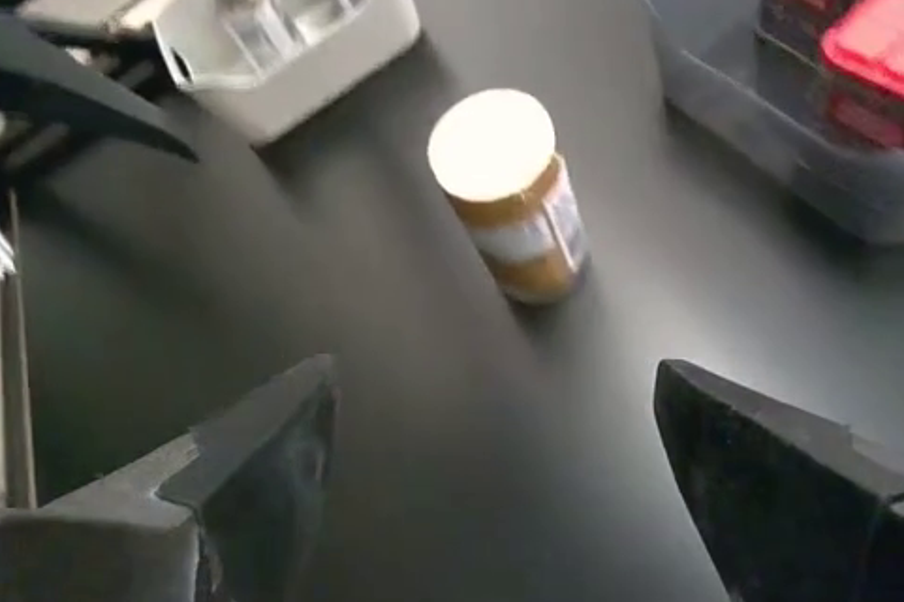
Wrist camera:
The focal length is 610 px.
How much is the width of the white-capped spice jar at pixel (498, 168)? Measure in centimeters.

5.3

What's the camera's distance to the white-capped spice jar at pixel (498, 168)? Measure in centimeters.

26.5

